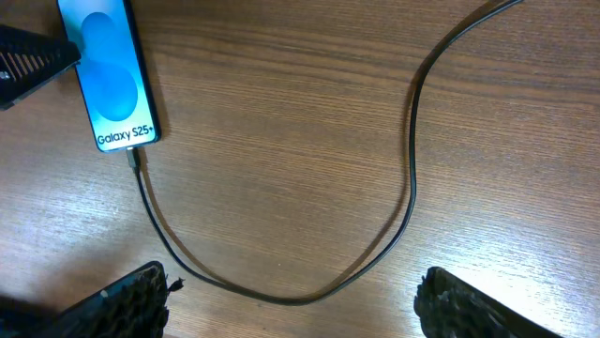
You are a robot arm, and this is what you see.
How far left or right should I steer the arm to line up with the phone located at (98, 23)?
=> Compared with the fingertips, the phone located at (98, 23) sits off to the side by 19.4 cm left.
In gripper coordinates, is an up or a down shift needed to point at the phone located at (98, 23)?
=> In gripper coordinates, pointing straight at the phone located at (98, 23) requires the gripper to move up.
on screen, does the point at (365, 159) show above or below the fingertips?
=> The point at (365, 159) appears above the fingertips in the picture.
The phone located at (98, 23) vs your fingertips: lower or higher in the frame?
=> In the frame, the phone located at (98, 23) appears higher than the fingertips.
